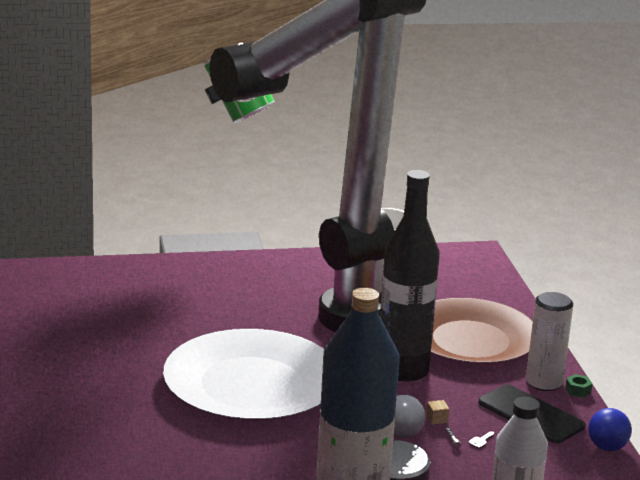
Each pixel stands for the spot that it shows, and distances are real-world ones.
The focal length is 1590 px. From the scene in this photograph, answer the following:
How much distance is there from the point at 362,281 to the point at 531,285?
2310 millimetres

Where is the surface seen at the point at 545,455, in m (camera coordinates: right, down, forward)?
(0.266, 0.255, 1.874)

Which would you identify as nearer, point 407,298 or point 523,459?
point 523,459

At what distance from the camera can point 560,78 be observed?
20.508 feet

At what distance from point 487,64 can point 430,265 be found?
4291 mm

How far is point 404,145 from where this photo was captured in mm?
5523

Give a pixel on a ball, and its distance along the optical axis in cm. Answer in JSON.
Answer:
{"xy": [610, 429], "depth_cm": 206.4}

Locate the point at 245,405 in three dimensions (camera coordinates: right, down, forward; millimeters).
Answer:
(-101, 224, 2150)

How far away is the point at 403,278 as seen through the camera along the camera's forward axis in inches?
85.44

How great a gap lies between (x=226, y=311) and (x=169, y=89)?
360.8cm

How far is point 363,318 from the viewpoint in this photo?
178.8 centimetres

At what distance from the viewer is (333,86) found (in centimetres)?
603.9

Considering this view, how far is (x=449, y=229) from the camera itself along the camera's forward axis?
16.091 ft

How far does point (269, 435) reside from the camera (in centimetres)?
209.2

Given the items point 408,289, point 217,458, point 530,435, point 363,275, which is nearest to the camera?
point 530,435

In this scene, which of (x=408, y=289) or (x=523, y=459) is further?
(x=408, y=289)

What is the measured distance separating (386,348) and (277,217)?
10.292ft

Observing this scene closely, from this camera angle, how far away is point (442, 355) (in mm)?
2268
